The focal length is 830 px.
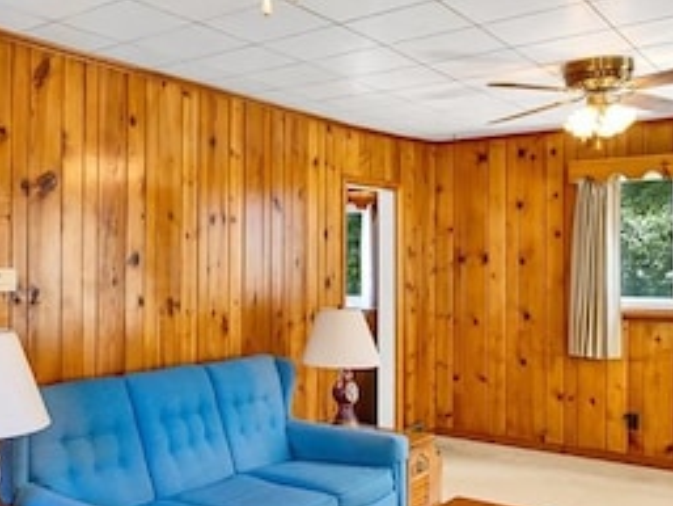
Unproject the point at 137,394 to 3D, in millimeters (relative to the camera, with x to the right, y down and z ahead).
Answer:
(-889, 632, 3593)

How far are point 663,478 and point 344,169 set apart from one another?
295 cm

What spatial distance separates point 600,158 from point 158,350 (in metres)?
3.78

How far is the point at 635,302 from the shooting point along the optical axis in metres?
6.76

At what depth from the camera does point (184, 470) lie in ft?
11.9

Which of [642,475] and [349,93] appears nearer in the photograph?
[349,93]

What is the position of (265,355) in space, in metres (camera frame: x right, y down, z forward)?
(-0.43, 0.60, 4.86)

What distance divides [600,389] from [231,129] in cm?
351

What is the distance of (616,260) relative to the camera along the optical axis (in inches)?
257

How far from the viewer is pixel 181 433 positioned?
12.2 ft

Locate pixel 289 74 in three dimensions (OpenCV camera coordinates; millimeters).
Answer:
(-270, -934, 4420)

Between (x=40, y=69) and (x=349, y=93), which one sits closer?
(x=40, y=69)

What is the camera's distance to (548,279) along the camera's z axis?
686 cm

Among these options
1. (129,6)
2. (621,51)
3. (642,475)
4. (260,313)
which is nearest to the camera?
(129,6)

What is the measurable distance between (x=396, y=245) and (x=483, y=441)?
174cm

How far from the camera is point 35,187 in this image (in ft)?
11.5

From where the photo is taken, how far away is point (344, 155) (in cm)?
609

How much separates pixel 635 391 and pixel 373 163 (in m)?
2.45

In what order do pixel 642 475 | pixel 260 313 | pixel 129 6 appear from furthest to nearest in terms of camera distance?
1. pixel 642 475
2. pixel 260 313
3. pixel 129 6

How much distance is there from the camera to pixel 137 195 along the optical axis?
4125 millimetres

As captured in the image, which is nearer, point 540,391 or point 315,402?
point 315,402

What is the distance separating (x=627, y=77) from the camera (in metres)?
4.56

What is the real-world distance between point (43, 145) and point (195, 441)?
1.53 meters
